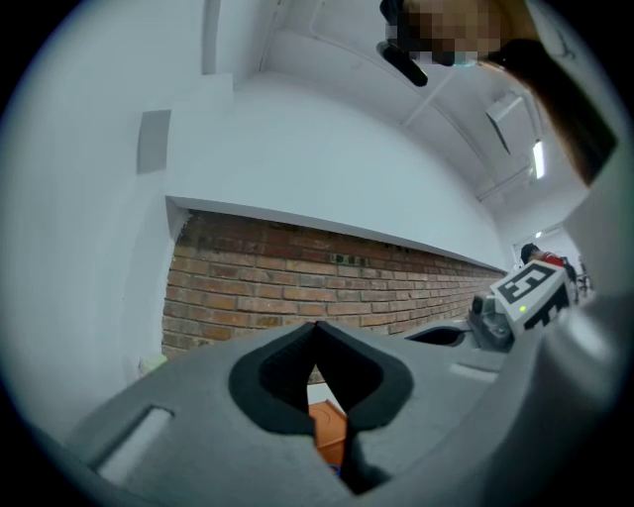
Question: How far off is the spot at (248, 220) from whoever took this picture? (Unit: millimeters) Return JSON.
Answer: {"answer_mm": 619}

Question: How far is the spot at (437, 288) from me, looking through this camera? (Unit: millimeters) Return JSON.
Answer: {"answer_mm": 924}

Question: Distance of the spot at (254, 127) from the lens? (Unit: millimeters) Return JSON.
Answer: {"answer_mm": 592}

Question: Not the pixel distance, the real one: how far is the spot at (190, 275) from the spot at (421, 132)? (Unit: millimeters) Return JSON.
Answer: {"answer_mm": 2723}

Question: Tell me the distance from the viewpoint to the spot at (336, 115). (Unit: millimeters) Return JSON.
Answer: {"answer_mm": 886}

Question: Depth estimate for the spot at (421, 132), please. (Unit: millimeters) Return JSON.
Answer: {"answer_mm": 1437}

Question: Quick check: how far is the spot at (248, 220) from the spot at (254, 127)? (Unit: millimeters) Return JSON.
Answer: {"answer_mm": 487}

